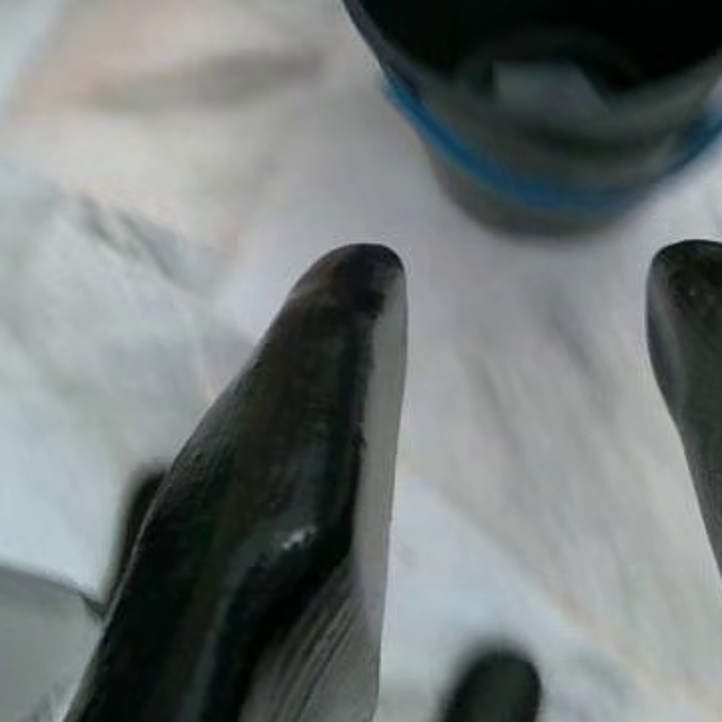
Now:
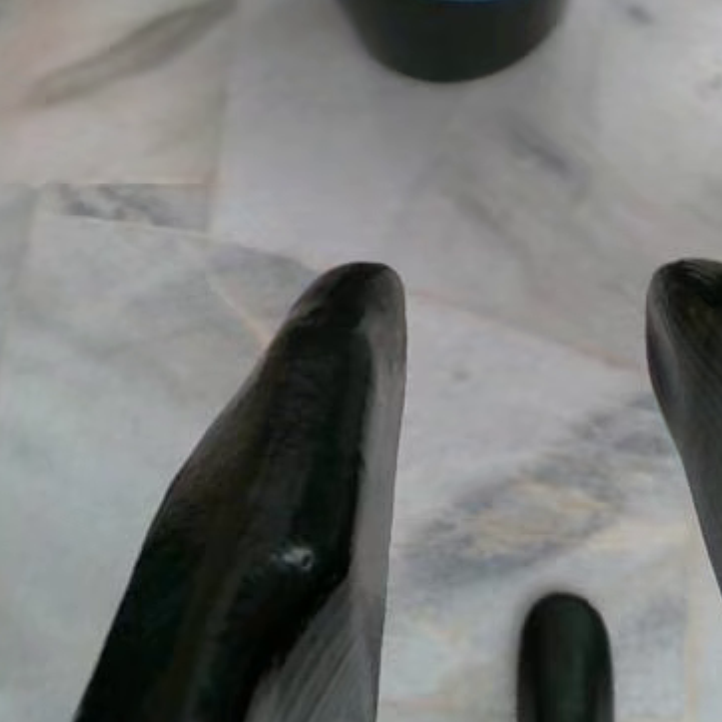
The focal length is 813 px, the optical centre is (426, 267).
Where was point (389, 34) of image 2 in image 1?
[454, 179]
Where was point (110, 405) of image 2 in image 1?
[53, 449]
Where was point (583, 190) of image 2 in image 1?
[602, 405]
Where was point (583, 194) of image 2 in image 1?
[600, 409]
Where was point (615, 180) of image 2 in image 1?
[639, 407]
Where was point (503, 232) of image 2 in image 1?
[504, 419]
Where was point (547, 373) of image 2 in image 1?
[495, 592]
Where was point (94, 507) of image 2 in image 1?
[1, 550]
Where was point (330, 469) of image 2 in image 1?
on the gripper
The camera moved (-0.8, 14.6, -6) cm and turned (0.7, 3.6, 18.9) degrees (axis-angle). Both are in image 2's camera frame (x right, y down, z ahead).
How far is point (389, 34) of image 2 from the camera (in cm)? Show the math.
In image 1: (454, 179)
Lens distortion: small
With the camera's turn undone = (454, 179) rotated by (-0.7, -3.6, -18.9) degrees = (375, 193)
Parallax in y = 193 - 34 = 159 px
Pixels from centre = 193 - 267 = -74 px
Depth = (focal length * move down - pixels from centre * move ahead) / parallax = (813 * 14.6 - (-74) * (-6)) / 159 = (11869.8 - 444) / 159 = 11425.8 / 159 = 71.9 cm
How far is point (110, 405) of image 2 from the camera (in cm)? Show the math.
In image 1: (53, 449)
Lens distortion: small
With the camera's turn undone = (53, 449) rotated by (-0.7, -3.6, -18.9) degrees = (73, 588)
Parallax in y = 588 - 405 = 183 px
Pixels from centre = 588 - 267 = 321 px
Depth = (focal length * move down - pixels from centre * move ahead) / parallax = (813 * 14.6 - 321 * (-6)) / 183 = (11869.8 - (-1926)) / 183 = 13795.8 / 183 = 75.4 cm
